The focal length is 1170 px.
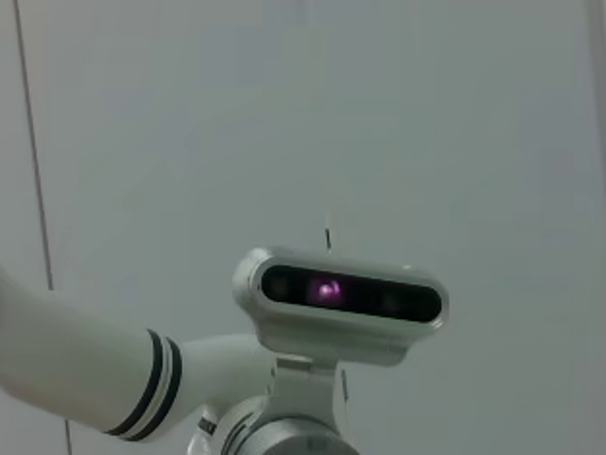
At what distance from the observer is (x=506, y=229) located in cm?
145.7

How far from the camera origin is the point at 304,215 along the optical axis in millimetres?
1484

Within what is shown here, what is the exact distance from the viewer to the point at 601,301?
56.79 inches

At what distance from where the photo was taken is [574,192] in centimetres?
145.0

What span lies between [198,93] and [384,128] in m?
0.239

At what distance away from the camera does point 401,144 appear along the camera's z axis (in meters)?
1.474

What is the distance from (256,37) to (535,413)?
58.7 centimetres

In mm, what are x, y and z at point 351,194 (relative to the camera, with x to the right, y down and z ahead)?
(61, -42, 1479)

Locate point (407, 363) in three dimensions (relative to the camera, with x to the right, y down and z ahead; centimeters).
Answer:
(13.2, 17.1, 146.6)

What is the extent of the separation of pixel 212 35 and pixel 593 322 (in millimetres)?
597

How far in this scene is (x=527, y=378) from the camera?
1449 millimetres

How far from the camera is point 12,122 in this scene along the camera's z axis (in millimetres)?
1520

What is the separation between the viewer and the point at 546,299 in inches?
57.07

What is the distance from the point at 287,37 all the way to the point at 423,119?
0.651 feet

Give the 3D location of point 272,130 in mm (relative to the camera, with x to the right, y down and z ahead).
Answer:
(-39, -122, 1491)

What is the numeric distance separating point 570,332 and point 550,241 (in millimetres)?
116

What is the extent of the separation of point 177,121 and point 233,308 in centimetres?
24.8

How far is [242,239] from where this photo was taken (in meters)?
1.492
